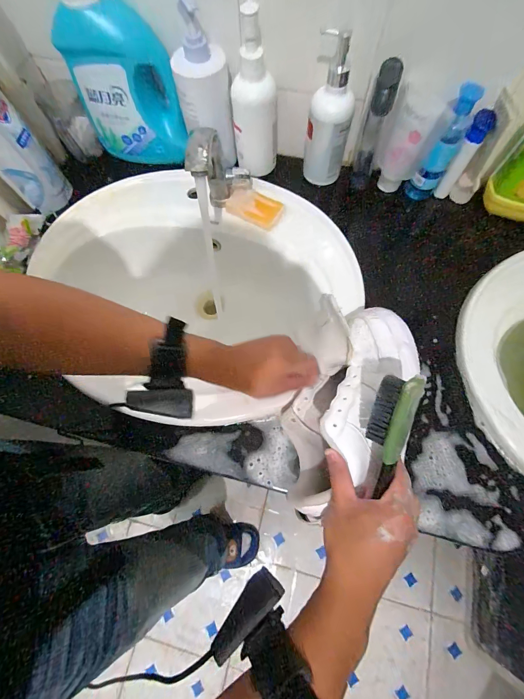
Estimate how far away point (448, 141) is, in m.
0.454
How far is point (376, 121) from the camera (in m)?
0.454
